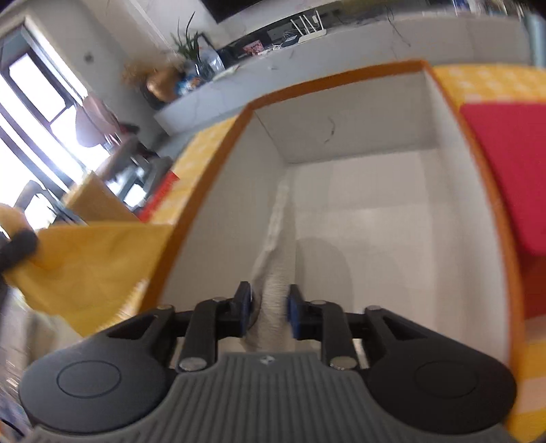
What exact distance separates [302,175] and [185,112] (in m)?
1.963

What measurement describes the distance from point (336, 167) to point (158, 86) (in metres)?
2.027

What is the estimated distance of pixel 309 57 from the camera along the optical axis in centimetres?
128.5

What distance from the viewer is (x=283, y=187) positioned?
1.072 feet

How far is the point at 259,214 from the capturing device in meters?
0.288

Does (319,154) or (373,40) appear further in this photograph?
(373,40)

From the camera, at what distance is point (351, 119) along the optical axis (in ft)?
0.837

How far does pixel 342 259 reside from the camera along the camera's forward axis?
235 mm

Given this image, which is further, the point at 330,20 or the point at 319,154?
the point at 330,20

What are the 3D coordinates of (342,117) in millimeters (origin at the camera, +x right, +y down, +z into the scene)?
(82, -124, 256)

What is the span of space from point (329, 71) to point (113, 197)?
4.851 ft

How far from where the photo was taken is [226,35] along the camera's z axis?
147.0cm

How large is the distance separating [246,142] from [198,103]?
1.853 m

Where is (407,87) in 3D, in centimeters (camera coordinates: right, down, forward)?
(13.8, -14.1, 19.8)

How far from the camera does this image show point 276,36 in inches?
55.68

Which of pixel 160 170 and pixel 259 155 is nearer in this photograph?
pixel 259 155

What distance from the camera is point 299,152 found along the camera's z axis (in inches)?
12.58
